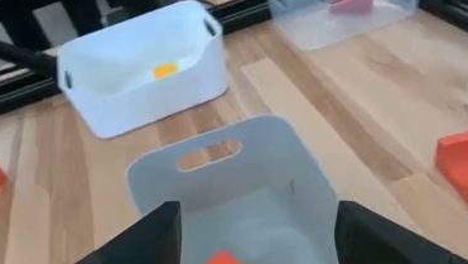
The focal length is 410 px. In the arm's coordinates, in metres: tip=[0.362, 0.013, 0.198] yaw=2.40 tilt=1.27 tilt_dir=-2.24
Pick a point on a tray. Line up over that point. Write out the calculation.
Tray: pixel (228, 174)
Where the gripper would land: below the image
Offset right in the image ≈ -0.043 m
Offset up in the image ≈ 0.197 m
Image right, in the arm's axes = (cos(yaw), sin(yaw)) = (cos(2.40), sin(2.40)) = (-0.737, 0.675)
Image up, in the arm's axes = (-sin(yaw), cos(yaw)) = (-0.675, -0.737)
Move = offset right × image right + offset up × image up = -0.043 × (-0.737, 0.675) + 0.197 × (-0.675, -0.737) = (-0.101, -0.174) m
Target = tip + move = (0.362, 0.013) + (-0.101, -0.174) = (0.261, -0.161) m
Length of the move = √((-0.101)² + (-0.174)²) = 0.201 m
Lined up before the move (within 0.02 m)? 0.201 ≥ 0.02, so no
